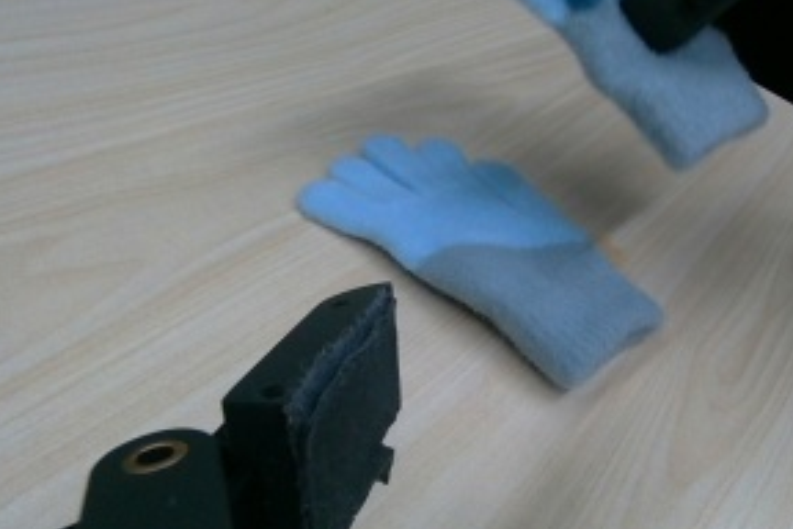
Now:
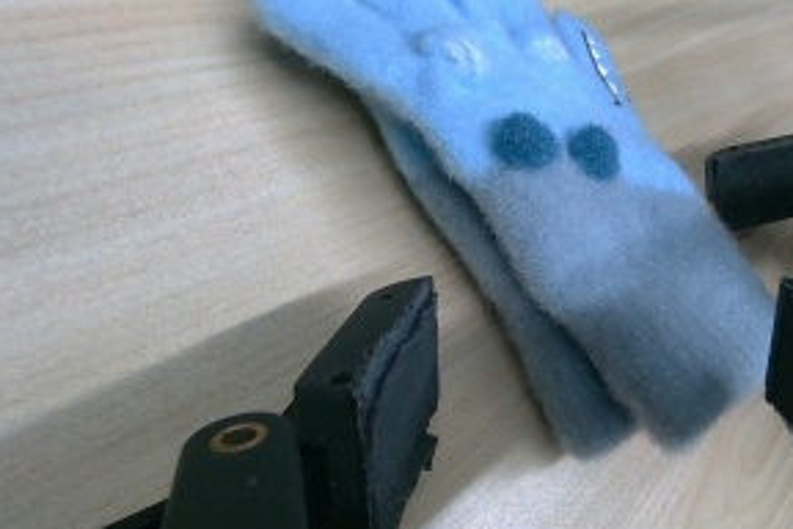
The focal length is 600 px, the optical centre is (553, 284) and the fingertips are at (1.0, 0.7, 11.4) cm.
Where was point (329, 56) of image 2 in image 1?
[340, 222]
